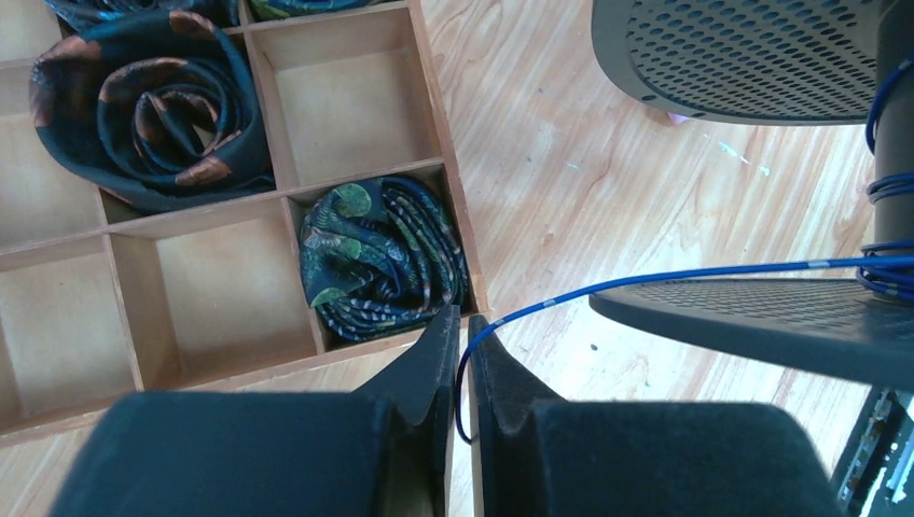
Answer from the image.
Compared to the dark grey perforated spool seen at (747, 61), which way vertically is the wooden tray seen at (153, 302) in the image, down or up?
Down
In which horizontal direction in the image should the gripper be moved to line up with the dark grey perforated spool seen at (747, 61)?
Right
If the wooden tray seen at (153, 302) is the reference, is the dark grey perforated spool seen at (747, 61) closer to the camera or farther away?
Closer
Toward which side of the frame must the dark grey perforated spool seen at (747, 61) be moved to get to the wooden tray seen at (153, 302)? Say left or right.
Left
